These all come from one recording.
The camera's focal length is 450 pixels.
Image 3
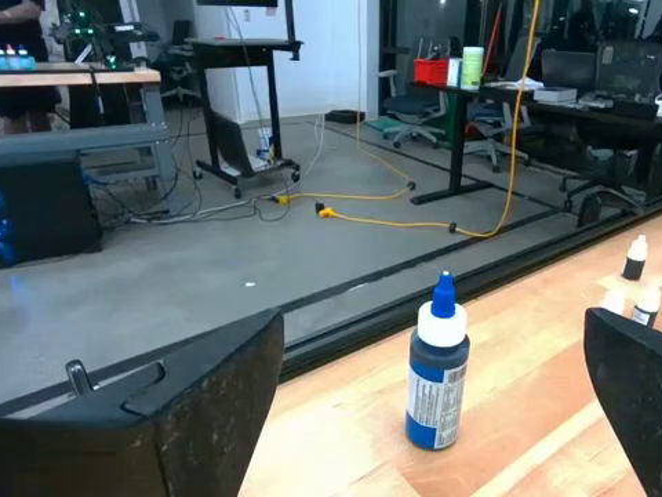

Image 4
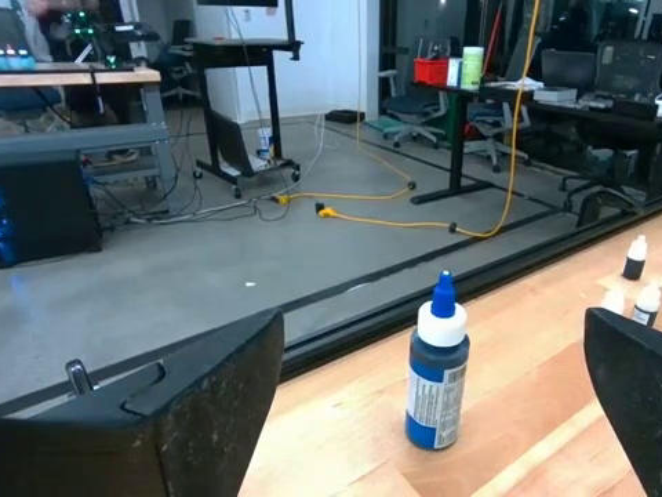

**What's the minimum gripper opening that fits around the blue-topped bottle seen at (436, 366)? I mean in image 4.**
Roughly 3.2 cm.

